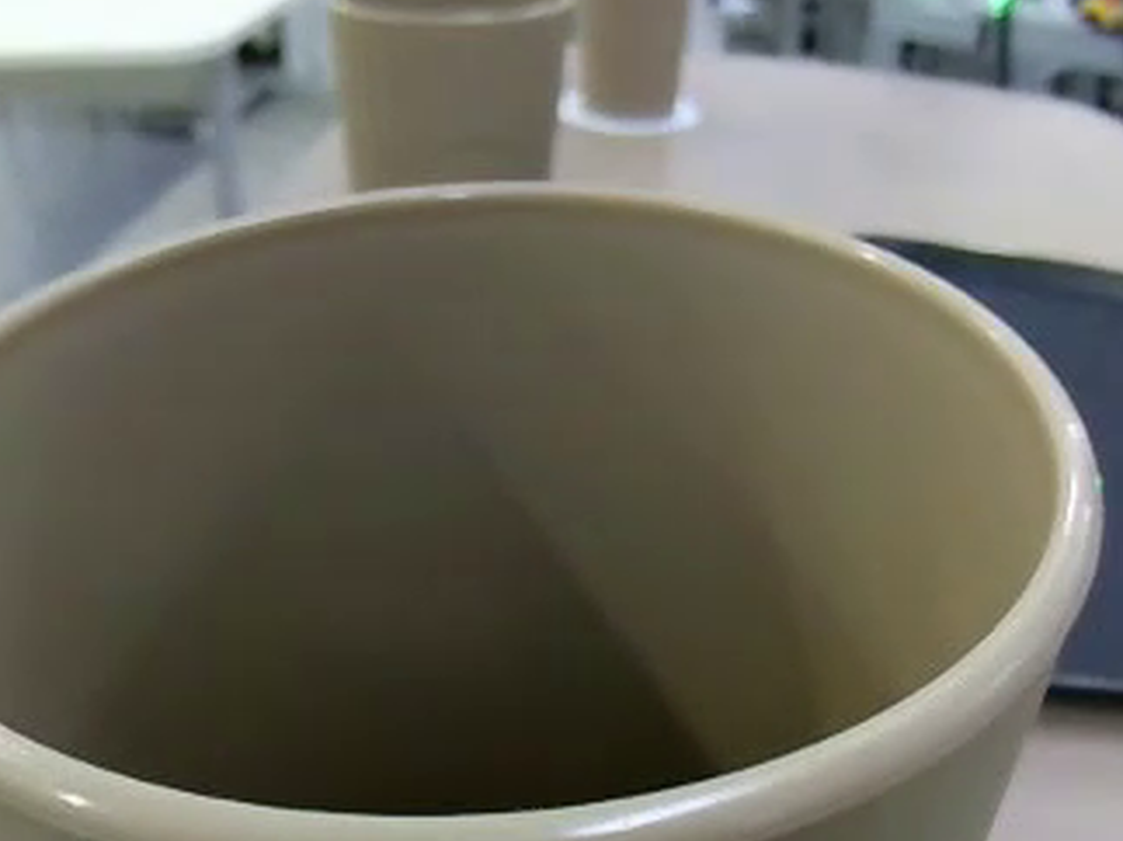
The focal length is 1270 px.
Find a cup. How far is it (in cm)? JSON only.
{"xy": [446, 53], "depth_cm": 38.8}
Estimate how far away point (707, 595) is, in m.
0.121
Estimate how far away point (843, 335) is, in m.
0.099
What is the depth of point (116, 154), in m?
3.315
